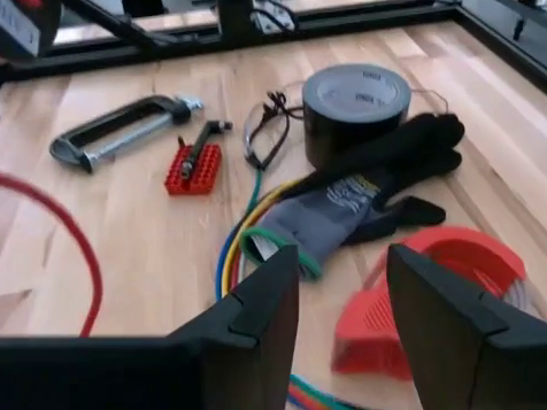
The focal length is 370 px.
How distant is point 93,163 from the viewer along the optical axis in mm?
425

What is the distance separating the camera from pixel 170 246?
34.5 centimetres

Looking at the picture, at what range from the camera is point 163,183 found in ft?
1.319

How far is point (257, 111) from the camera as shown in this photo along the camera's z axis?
0.475 metres

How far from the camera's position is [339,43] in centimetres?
58.4

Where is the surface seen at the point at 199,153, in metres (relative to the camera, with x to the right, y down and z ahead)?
(-0.077, -0.055, 0.402)

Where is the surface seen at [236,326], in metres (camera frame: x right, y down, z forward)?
(-0.006, 0.020, 0.061)

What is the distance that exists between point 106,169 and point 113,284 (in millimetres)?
156

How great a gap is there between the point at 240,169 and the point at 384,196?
157mm

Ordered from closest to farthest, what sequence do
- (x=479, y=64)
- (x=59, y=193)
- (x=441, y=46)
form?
1. (x=59, y=193)
2. (x=479, y=64)
3. (x=441, y=46)

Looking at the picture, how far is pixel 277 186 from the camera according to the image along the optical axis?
381 millimetres

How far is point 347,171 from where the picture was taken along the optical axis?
1.086 feet

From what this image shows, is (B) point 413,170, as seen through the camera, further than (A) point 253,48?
No

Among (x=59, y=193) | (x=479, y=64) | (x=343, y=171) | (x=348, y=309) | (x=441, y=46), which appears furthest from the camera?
(x=441, y=46)

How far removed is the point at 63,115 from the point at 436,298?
0.554 m

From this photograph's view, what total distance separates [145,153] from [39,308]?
193 millimetres

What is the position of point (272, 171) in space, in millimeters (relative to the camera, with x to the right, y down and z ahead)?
(0, -35, 397)

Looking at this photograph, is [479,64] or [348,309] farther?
[479,64]

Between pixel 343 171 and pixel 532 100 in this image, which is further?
pixel 532 100

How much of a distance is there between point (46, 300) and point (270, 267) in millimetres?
305

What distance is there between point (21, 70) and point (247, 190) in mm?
438

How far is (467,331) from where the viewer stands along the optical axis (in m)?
0.060

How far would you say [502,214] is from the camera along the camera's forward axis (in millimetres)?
328
